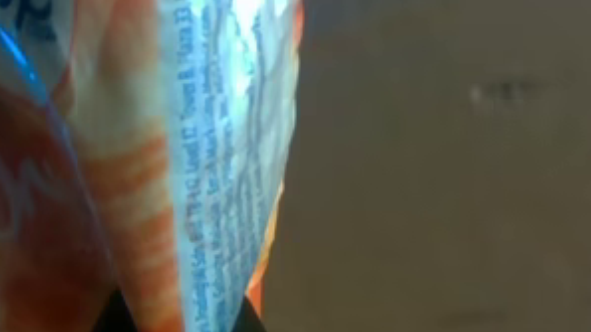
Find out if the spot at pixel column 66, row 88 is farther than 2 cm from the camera yes
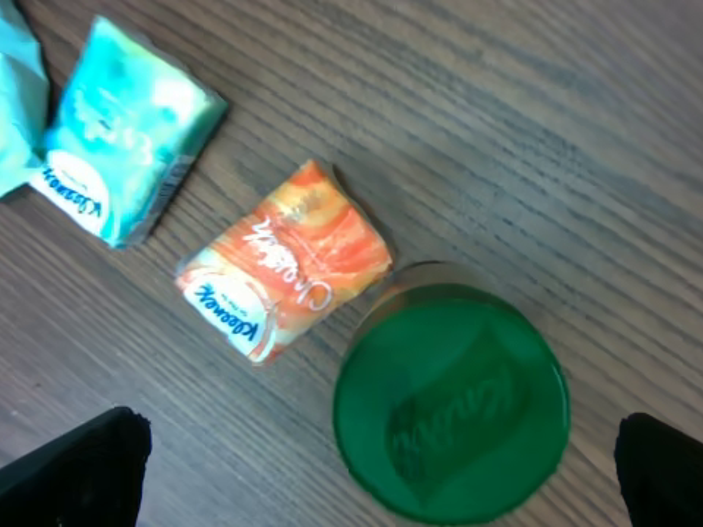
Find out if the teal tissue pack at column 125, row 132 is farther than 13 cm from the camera yes
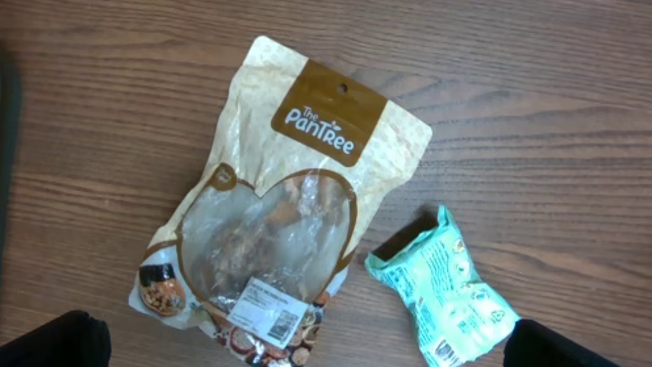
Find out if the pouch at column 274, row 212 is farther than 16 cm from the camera yes
